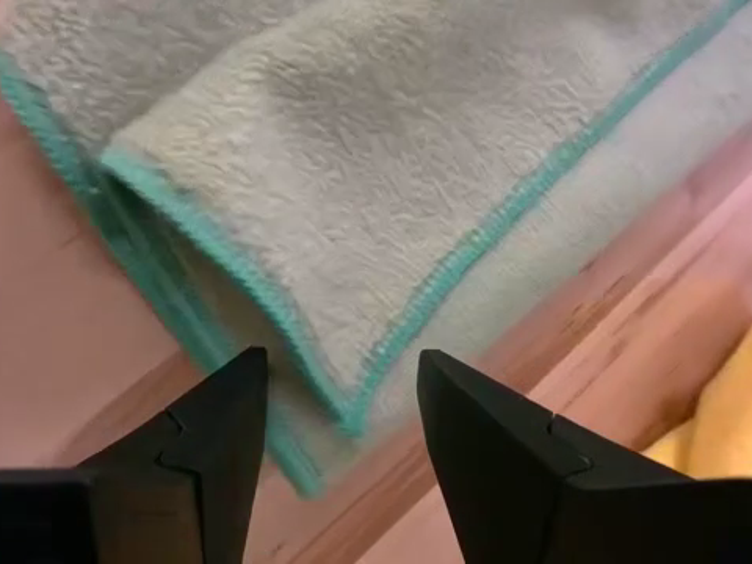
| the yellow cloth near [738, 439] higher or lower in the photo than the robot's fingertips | lower |
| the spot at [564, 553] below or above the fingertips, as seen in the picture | below |
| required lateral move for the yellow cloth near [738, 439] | right |
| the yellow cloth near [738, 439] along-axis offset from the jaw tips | 1.7 inches |
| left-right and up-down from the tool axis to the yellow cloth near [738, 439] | right: 5.3 inches and down: 2.0 inches |
